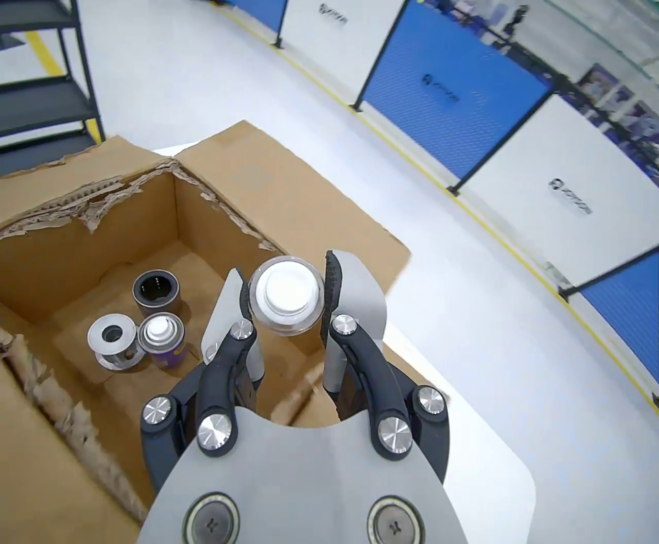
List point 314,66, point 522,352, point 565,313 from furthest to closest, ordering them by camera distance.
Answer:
point 314,66 → point 565,313 → point 522,352

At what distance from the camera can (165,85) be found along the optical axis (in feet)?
5.746

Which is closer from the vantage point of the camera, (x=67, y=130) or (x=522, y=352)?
(x=67, y=130)

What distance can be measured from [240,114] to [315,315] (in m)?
2.231

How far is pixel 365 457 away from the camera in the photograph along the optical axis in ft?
0.186

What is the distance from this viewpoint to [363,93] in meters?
2.696

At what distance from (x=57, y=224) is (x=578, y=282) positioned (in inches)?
134.35

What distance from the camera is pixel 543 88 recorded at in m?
1.782

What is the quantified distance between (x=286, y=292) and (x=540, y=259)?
3.172 metres

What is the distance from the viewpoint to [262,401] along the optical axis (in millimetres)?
327

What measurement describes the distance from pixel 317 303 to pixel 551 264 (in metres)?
3.184

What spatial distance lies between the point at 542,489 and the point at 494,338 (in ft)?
2.634

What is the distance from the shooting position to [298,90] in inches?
97.16

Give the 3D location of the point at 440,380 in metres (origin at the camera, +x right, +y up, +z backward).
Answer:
(0.220, -0.210, -0.454)

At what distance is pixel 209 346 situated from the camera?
0.291ft

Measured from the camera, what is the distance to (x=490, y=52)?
187.9cm

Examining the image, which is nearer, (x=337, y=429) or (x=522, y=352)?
(x=337, y=429)

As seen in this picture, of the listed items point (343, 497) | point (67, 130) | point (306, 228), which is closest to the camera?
point (343, 497)

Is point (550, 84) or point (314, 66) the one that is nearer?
point (550, 84)

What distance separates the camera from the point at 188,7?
8.992 feet

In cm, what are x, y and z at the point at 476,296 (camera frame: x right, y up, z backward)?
(109.7, -20.9, -173.5)

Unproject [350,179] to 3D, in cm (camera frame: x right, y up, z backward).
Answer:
(22.2, 69.3, -194.9)

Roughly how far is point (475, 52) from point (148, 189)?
2.836 m
